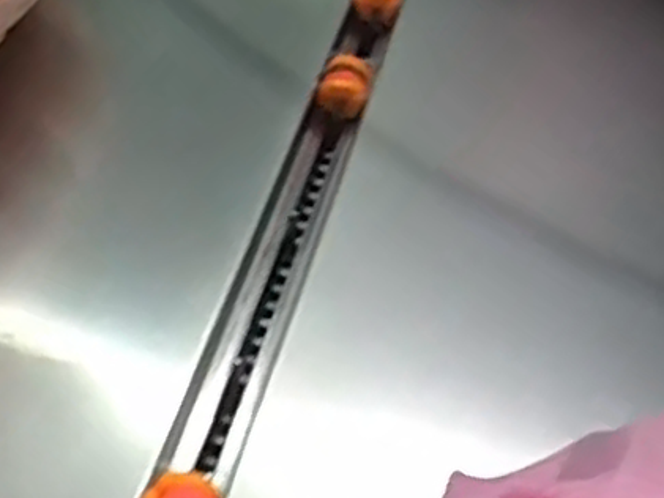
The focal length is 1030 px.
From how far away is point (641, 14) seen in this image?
3.161 ft

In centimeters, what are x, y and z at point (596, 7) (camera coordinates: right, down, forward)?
(25.4, -23.3, 99.4)

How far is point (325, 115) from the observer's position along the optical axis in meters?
0.641

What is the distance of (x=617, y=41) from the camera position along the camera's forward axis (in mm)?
1030

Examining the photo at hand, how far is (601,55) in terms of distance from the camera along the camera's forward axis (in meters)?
1.065

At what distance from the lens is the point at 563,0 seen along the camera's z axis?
101.5 cm

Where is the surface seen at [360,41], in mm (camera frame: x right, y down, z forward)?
(20, -145, 715)

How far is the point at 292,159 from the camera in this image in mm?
604

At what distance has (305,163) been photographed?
0.619 metres

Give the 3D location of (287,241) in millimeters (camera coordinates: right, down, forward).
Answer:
(-25, -4, 583)

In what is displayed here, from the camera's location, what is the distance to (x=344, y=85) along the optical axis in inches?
24.82

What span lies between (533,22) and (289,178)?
0.564 m

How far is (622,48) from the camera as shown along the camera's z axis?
103.5 centimetres
